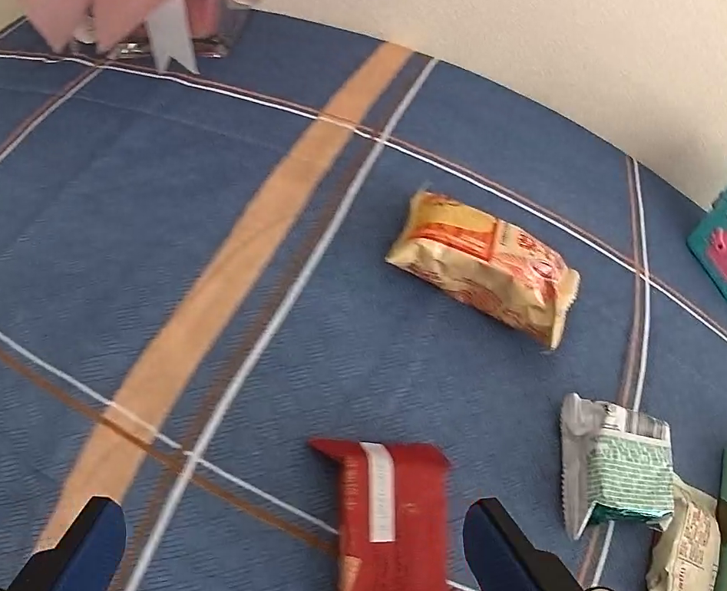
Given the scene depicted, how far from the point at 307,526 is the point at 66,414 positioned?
0.382 feet

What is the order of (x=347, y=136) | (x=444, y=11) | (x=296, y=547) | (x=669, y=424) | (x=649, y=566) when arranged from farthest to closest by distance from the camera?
1. (x=444, y=11)
2. (x=347, y=136)
3. (x=669, y=424)
4. (x=649, y=566)
5. (x=296, y=547)

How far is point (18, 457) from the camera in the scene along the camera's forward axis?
15.5 cm

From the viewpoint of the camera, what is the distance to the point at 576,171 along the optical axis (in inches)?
13.03

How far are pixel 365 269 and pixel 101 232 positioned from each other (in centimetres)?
14.2

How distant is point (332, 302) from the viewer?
8.94 inches

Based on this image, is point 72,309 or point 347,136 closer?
point 72,309

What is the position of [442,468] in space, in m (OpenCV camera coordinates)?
(0.032, 0.065, 0.170)

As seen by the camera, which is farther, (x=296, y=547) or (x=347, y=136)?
(x=347, y=136)

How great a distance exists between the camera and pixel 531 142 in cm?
33.7

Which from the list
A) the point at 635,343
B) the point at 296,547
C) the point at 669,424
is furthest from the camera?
the point at 635,343

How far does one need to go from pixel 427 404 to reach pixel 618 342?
13.3cm

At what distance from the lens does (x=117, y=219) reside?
23.0 cm

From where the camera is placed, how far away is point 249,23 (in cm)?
37.0

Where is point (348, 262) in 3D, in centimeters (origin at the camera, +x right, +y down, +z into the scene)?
(-0.7, -1.7, 24.1)

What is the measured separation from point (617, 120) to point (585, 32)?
0.085 meters

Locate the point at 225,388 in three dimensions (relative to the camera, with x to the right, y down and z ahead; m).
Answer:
(-0.059, 0.040, 0.194)

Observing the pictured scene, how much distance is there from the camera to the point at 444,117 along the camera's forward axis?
0.329 m

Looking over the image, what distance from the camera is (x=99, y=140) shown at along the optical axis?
261 millimetres

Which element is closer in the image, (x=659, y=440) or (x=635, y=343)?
(x=659, y=440)

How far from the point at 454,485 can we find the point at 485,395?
47 mm

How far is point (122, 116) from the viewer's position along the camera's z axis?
277 mm

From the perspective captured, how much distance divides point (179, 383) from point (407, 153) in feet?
0.654
